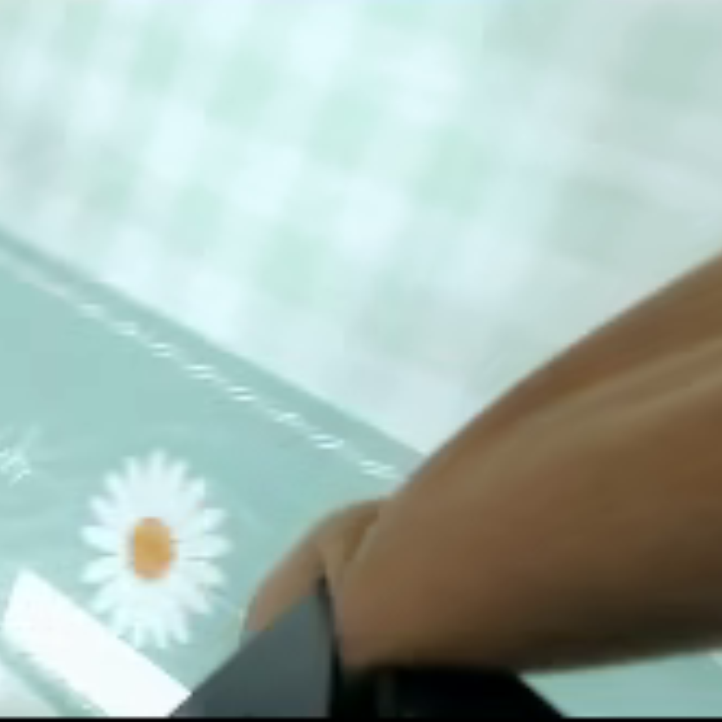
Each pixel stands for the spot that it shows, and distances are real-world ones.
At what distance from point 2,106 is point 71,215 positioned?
0.113 m

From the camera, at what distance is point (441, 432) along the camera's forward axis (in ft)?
1.721

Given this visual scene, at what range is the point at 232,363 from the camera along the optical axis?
601mm

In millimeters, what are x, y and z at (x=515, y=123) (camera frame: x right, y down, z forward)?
(78, -119, 508)

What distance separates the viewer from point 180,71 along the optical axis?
0.633 metres

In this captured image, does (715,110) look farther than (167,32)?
No

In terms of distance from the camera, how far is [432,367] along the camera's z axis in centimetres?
52.9

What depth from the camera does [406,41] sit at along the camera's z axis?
54.5cm

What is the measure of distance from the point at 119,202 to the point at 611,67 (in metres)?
0.330

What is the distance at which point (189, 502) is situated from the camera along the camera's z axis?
0.615 m

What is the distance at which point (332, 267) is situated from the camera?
1.851 feet

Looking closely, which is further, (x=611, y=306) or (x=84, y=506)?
(x=84, y=506)

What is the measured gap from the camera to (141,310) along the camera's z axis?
2.113 ft

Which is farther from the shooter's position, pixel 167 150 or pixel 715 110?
pixel 167 150

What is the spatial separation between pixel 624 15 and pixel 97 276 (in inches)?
14.49

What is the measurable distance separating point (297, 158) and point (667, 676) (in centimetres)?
34.0

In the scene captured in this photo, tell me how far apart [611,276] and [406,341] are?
4.54 inches

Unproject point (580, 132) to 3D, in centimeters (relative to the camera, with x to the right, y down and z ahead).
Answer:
(10.6, -11.0, 49.0)

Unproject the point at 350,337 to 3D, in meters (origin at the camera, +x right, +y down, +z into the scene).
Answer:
(-0.006, -0.013, 0.557)

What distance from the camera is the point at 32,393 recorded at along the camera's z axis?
69.6 centimetres

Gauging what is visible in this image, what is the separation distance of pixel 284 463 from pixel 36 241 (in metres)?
0.262
